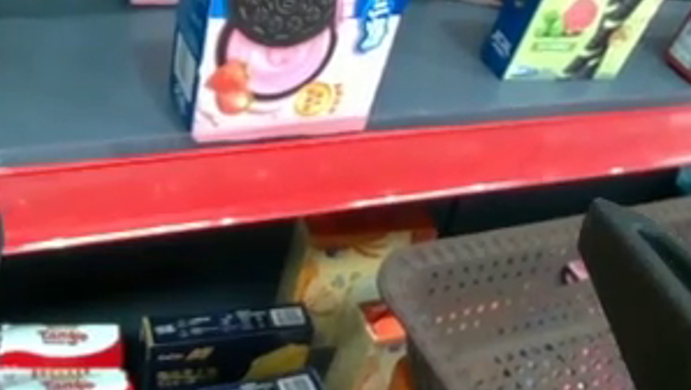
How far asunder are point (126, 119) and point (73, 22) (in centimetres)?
10.7

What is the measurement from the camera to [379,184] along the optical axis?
1.467ft

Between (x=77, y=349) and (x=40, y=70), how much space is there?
11.05 inches

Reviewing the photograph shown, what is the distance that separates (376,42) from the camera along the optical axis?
0.387m

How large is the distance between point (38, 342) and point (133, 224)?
27.2cm

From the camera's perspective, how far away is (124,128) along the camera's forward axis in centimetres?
37.2

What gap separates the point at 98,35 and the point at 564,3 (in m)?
0.275

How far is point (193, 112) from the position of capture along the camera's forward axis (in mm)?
367

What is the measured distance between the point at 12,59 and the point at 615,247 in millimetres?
367

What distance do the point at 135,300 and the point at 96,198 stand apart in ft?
1.416

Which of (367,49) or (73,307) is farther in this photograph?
(73,307)

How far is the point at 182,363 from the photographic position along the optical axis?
0.686 meters

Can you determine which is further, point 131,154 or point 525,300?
point 525,300

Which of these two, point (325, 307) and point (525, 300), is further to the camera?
point (325, 307)

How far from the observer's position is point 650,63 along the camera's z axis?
56.2 cm

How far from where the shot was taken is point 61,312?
0.724 metres

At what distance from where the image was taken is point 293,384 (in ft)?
2.232

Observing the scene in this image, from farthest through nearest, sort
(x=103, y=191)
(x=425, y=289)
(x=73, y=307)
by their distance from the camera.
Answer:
(x=73, y=307), (x=425, y=289), (x=103, y=191)

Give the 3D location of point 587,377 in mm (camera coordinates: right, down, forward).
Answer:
(174, 134, 575)

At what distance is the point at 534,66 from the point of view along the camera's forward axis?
1.649 feet

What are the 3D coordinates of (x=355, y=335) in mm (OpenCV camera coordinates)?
(7, 129, 693)

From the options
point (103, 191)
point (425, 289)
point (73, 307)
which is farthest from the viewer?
point (73, 307)

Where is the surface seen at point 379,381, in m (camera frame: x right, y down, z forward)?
(0.030, 0.176, 0.716)
